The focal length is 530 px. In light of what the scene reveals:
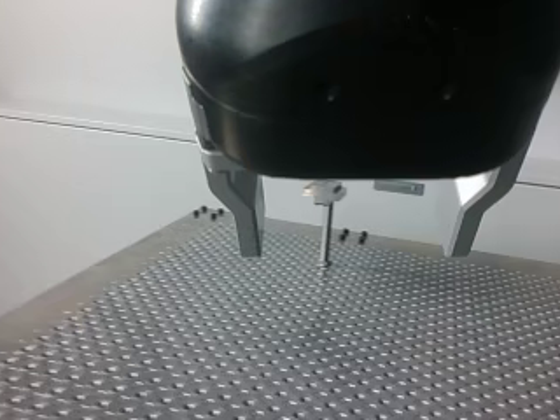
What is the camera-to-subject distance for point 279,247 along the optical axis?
2.446 ft

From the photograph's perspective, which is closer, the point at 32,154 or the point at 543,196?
the point at 543,196

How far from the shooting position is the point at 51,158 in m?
1.527

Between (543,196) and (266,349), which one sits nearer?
(266,349)

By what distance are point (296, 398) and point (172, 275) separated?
264mm

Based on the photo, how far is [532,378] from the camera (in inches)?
18.13

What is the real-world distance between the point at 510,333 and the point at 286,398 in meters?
0.267

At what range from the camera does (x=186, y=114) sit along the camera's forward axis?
5.341 ft

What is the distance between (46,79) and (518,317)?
1.635m

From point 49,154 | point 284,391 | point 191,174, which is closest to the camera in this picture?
point 284,391

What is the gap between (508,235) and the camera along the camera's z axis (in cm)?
117.6

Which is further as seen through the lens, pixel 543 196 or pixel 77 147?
pixel 77 147

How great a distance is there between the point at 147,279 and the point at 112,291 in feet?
0.150

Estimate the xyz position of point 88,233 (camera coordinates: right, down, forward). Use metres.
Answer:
(-0.549, 0.069, 1.567)

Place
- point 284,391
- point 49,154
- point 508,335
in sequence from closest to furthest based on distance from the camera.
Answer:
point 284,391 < point 508,335 < point 49,154

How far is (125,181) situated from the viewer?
4.827 feet

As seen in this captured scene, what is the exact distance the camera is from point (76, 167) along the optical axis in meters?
1.508

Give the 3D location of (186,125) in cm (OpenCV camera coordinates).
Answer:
(-25.8, -23.4, 150.0)

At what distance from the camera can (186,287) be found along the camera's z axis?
23.66 inches

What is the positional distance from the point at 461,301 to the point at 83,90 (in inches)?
57.75

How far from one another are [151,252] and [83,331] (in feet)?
0.679

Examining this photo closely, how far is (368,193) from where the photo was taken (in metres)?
1.269

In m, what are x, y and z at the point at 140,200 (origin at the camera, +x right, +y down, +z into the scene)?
(-0.377, -0.026, 1.473)
